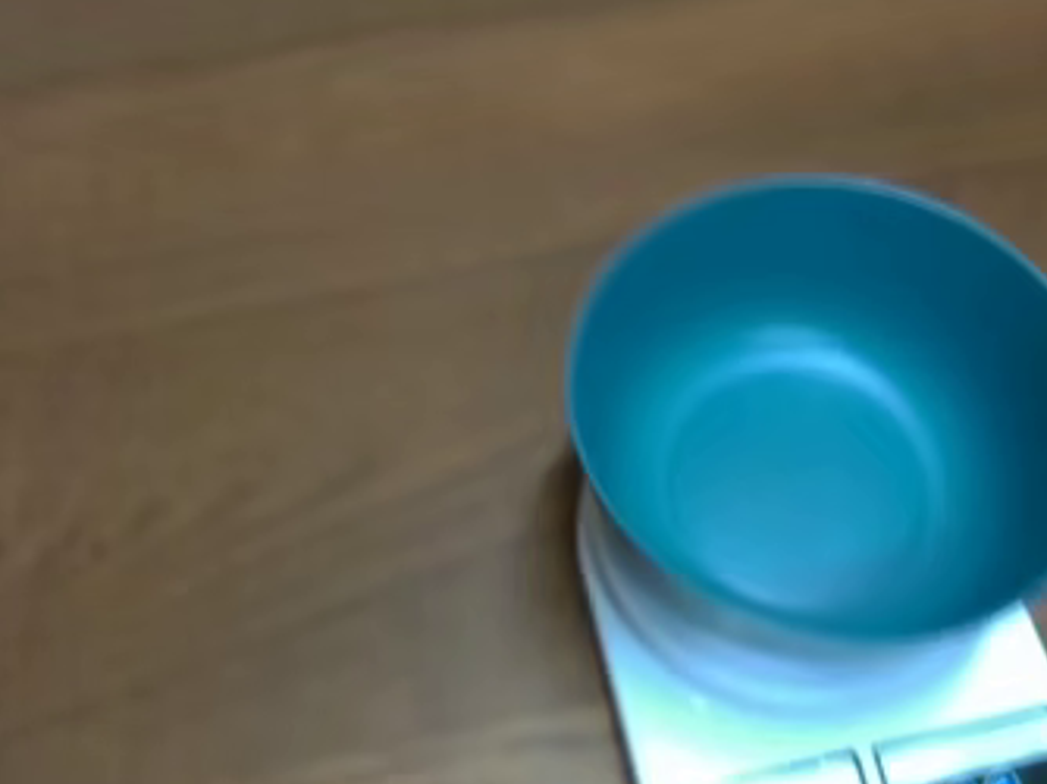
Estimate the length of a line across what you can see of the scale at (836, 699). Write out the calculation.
Real size ≈ 15.2 cm
Opposite edges: (628, 752), (1041, 648)
Size in pixels = √((1041 − 628)² + (752 − 648)²) = 426 px
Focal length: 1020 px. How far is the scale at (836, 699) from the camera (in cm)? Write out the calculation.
Depth = focal length × real size / size in pixels = 1020 × 15.2 / 426 = 36.4 cm
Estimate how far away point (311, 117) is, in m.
0.494
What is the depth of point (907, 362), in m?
0.375
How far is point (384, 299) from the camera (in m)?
0.446
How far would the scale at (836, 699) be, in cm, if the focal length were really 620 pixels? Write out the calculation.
Depth = focal length × real size / size in pixels = 620 × 15.2 / 426 = 22.1 cm
